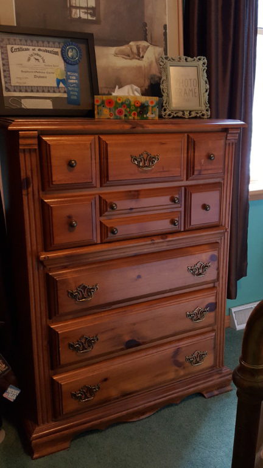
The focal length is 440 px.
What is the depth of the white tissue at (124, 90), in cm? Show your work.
Edges: (112, 92), (141, 93)
Real span: about 13.3 cm
Span in the image = sqrt((141 - 112)^2 + (93 - 92)^2) = 29 px
Distance = focal length * real span / span in the image = 440 * 13.3 / 29 = 201.8 cm
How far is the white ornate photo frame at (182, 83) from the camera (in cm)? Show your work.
Edges: (184, 56), (184, 118)
Real span: about 28.0 cm
Span in the image = 118 - 56 = 62 px
Distance = focal length * real span / span in the image = 440 * 28.0 / 62 = 198.7 cm
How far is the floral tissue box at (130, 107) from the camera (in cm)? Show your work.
Edges: (94, 106), (159, 108)
Real span: about 25.8 cm
Span in the image = sqrt((159 - 94)^2 + (108 - 106)^2) = 65 px
Distance = focal length * real span / span in the image = 440 * 25.8 / 65 = 174.6 cm
